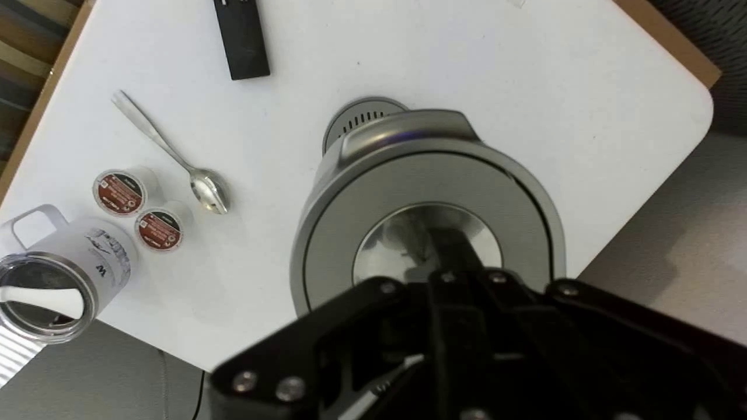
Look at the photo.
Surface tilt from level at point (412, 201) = 1°
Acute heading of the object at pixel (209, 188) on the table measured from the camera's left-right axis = 53°
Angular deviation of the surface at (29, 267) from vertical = 84°
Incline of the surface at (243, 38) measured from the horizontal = 2°
